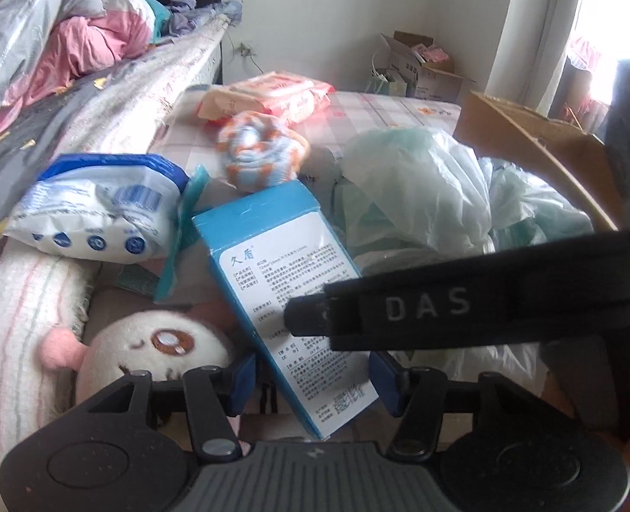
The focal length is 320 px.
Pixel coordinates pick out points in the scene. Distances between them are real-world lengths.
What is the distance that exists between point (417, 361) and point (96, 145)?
1.100 ft

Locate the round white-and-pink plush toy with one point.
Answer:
(161, 351)

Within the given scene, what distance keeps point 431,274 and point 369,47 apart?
206.4cm

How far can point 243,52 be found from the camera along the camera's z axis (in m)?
1.568

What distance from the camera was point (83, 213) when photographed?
0.539 ft

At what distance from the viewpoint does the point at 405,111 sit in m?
0.537

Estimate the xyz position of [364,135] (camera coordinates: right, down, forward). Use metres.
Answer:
(0.039, -0.095, 0.240)

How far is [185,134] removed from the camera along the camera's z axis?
1.293ft

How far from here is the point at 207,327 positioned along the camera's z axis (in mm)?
153

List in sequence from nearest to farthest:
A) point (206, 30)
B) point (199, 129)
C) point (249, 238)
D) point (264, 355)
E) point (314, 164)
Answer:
point (264, 355) < point (249, 238) < point (314, 164) < point (199, 129) < point (206, 30)

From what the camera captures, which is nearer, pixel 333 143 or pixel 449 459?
pixel 449 459

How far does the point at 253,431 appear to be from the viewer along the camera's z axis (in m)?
0.161

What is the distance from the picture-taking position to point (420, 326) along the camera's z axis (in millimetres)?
67

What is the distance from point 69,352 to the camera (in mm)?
129

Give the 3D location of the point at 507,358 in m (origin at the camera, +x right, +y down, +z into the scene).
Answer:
(0.100, 0.052, 0.140)

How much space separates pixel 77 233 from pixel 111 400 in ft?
0.449

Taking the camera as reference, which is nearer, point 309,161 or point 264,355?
point 264,355

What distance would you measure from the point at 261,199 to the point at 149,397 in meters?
0.130
